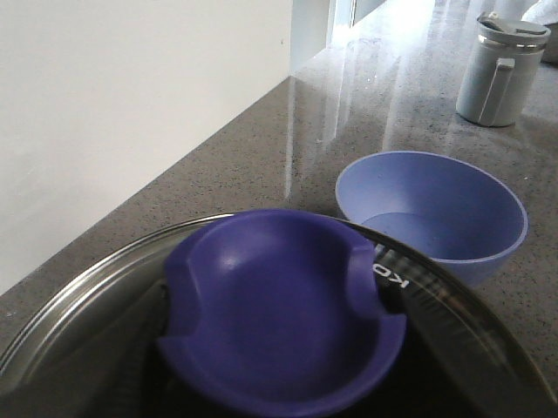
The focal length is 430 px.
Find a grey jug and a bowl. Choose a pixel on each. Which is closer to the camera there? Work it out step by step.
Grey jug: at (501, 70), depth ≈ 56.2 cm
Bowl: at (436, 210), depth ≈ 43.1 cm
Comparison: 43.1 < 56.2
Closer to the camera: bowl
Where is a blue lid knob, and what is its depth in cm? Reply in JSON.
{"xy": [279, 288], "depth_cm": 10.9}
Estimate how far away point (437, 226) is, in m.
0.423
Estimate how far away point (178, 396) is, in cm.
9.1
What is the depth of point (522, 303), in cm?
35.4
